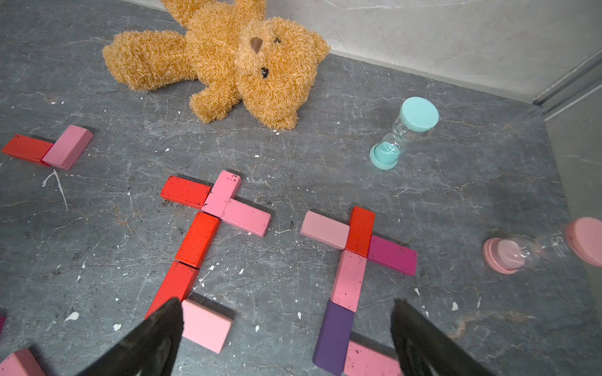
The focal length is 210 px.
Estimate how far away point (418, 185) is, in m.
0.324
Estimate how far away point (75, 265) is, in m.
0.256
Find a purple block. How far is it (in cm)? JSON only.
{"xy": [329, 353], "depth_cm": 22.5}
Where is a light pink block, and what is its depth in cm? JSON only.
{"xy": [208, 326], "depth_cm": 22.8}
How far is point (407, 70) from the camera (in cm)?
43.9
